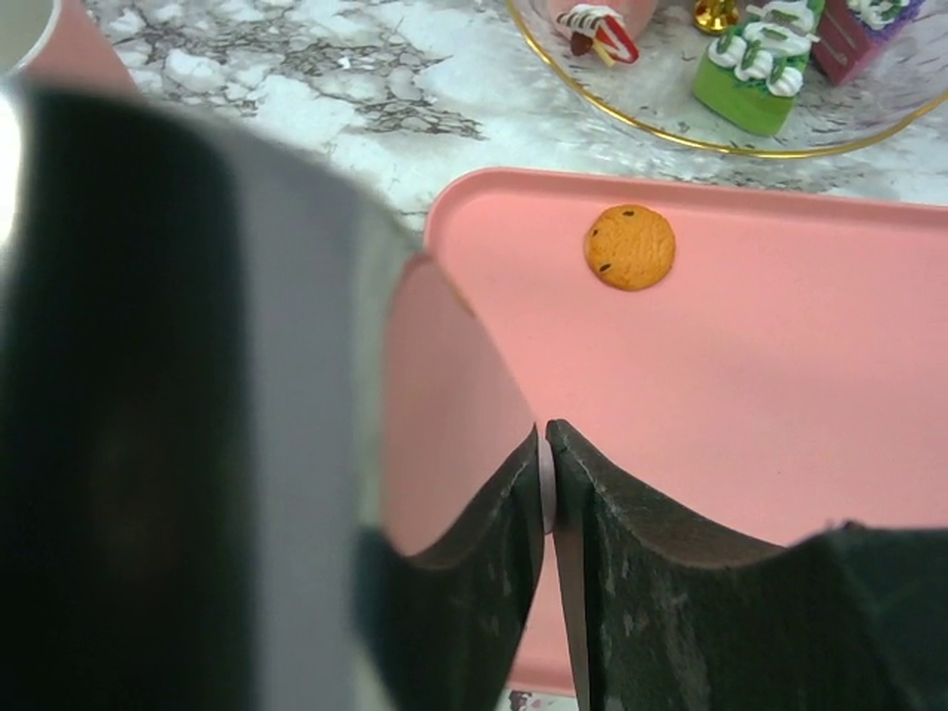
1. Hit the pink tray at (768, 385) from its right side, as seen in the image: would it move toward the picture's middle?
yes
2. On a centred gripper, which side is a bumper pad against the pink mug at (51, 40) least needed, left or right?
right
